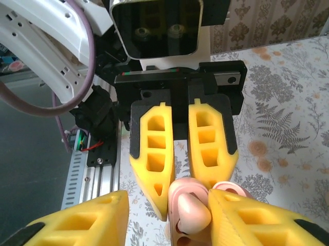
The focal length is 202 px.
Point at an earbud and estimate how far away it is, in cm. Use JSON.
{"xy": [192, 211], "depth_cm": 8.5}
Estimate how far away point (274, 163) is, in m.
0.427
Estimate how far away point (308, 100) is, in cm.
50.7
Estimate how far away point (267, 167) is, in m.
0.424
